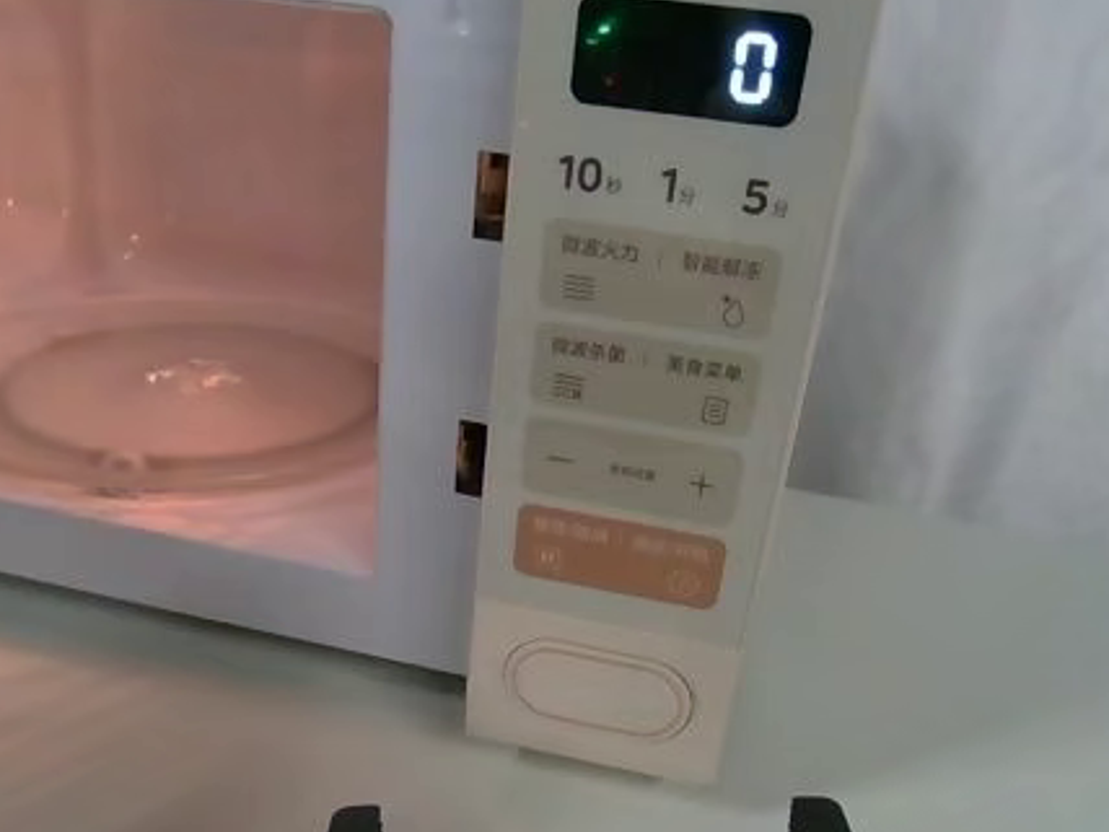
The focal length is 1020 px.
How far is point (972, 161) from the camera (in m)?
0.55
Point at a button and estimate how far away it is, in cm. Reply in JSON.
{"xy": [576, 682], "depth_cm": 31.0}
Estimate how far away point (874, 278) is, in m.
0.58
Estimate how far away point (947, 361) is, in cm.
59.1
